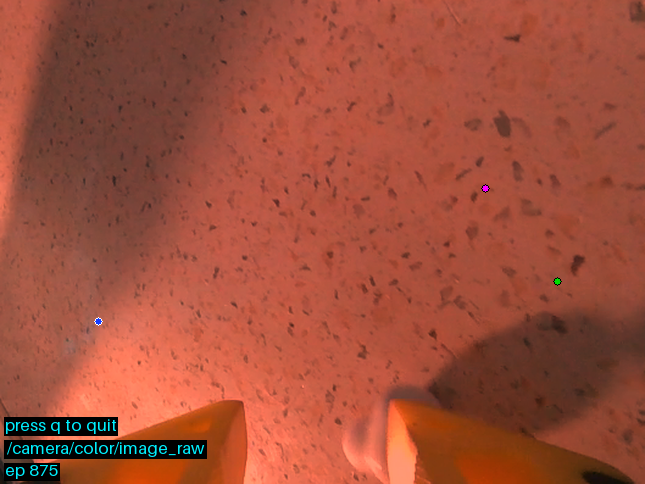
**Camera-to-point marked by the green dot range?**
The scene depth at the point marked by the green dot is 0.088 m.

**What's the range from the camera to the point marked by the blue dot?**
The camera's distance to the point marked by the blue dot comes out to 0.210 m.

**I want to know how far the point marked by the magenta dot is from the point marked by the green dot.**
The point marked by the magenta dot and the point marked by the green dot sit about 0.022 m from each other.

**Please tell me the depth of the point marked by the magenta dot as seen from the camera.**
Looking through the camera, the point marked by the magenta dot is about 0.096 m away.

